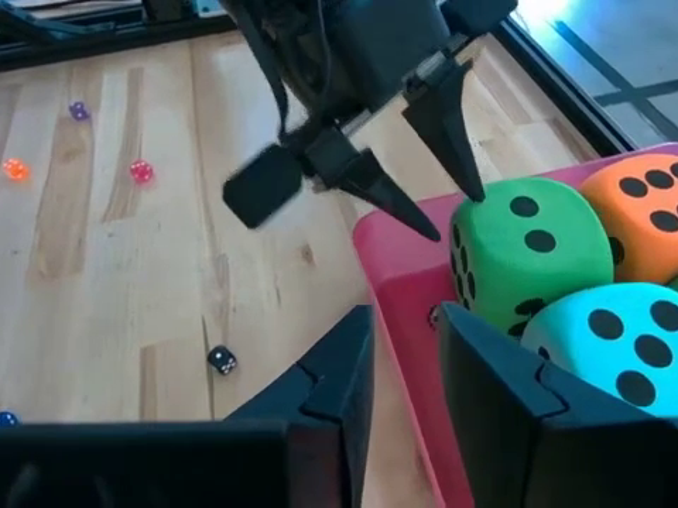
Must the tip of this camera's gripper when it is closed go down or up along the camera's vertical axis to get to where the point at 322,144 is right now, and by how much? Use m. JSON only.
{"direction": "up", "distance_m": 0.073}

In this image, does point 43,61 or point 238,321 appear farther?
point 43,61

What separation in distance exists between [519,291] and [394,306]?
0.10 m

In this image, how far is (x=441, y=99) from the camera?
239 millimetres

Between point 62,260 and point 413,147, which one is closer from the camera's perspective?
point 62,260

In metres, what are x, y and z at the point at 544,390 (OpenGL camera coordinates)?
(0.029, -0.019, -0.064)

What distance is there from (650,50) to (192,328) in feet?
7.91

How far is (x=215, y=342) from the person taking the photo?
323 mm

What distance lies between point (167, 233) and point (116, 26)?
33.6 centimetres

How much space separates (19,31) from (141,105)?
0.578ft

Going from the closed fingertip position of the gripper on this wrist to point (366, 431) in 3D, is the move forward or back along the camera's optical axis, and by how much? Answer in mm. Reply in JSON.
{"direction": "back", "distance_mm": 20}

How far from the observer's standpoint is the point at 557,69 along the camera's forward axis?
0.45 metres

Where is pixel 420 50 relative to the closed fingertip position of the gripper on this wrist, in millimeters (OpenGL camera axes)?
(17, 105, -85)

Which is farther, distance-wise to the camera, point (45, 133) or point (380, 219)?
point (45, 133)

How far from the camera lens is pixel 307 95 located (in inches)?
9.30

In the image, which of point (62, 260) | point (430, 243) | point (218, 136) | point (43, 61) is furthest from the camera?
point (43, 61)

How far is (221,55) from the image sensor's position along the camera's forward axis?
0.55 metres

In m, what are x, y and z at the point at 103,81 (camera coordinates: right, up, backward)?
(-0.264, 0.195, -0.533)

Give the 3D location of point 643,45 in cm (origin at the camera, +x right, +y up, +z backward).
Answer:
(137.6, 94.3, -197.4)

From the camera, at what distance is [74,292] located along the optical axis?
359 millimetres

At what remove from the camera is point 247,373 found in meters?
0.31

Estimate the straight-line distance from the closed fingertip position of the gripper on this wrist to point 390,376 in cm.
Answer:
19.9

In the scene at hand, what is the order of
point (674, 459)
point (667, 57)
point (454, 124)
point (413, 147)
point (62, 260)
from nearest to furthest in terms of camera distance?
1. point (674, 459)
2. point (454, 124)
3. point (62, 260)
4. point (413, 147)
5. point (667, 57)

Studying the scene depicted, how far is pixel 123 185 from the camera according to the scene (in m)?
0.42

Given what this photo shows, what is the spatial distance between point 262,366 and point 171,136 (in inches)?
10.57

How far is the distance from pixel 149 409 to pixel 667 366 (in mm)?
292

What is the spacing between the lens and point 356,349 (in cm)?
8.0
